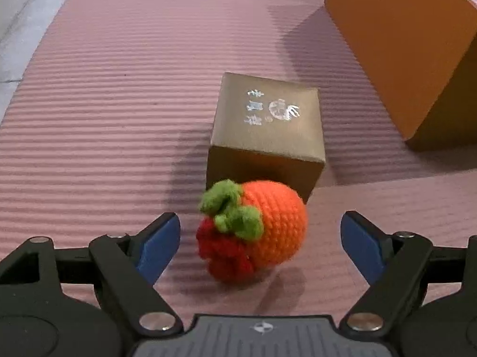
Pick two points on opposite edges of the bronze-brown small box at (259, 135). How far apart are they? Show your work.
Physical span ≈ 5.6 cm
Endpoints: (212, 129), (323, 144)
Span in pixels = √((323 − 212)² + (144 − 129)²) = 112 px
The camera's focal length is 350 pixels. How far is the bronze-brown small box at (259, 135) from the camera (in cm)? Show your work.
Distance from the camera = focal length × physical span ÷ span in pixels = 350 × 5.6 ÷ 112 = 17.5 cm
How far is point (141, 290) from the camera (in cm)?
6.9
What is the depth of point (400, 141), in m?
0.25
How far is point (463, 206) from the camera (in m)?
0.22
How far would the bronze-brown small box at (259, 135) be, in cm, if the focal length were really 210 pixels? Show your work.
Distance from the camera = focal length × physical span ÷ span in pixels = 210 × 5.6 ÷ 112 = 10.5 cm
